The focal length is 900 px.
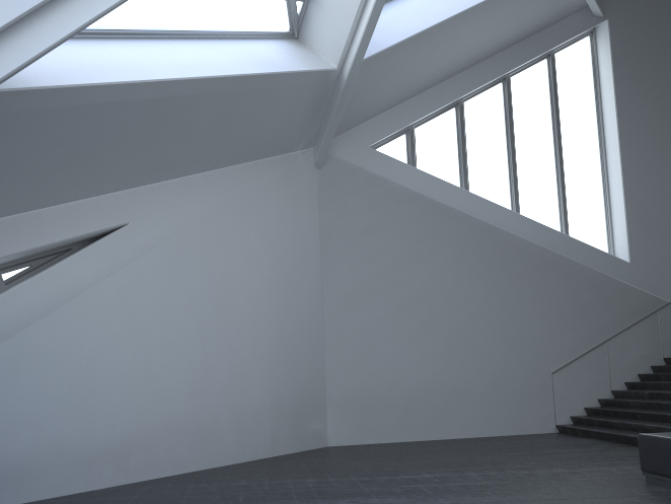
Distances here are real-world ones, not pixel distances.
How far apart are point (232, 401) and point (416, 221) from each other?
249 inches

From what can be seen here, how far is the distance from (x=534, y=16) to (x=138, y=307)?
12056 millimetres

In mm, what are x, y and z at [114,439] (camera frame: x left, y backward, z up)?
(2978, -11982, -2522)

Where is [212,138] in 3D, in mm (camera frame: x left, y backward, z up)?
(1970, -14282, 1815)

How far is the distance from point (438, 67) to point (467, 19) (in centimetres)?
122

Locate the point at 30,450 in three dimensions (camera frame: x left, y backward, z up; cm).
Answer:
(365, -1062, -238)

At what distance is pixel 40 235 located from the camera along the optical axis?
11.4 metres

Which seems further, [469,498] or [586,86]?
[586,86]

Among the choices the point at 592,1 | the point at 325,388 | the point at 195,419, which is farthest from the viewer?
the point at 592,1

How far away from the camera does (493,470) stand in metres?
12.6

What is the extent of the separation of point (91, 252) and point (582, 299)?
12.1 m

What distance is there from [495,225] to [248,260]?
21.4ft

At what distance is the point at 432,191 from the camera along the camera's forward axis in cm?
1932

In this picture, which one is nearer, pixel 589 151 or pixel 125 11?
pixel 125 11

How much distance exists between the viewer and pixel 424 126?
20179 millimetres

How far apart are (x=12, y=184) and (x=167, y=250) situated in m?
3.21

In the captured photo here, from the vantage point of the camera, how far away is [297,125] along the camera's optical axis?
663 inches

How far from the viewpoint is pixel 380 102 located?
738 inches

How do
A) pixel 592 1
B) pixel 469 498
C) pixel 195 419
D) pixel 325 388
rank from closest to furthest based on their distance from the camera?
pixel 469 498
pixel 195 419
pixel 325 388
pixel 592 1

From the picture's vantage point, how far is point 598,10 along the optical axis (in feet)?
69.8

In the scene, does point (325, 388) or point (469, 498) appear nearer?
point (469, 498)

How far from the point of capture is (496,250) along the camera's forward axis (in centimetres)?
1968

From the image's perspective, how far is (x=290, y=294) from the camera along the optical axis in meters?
16.9
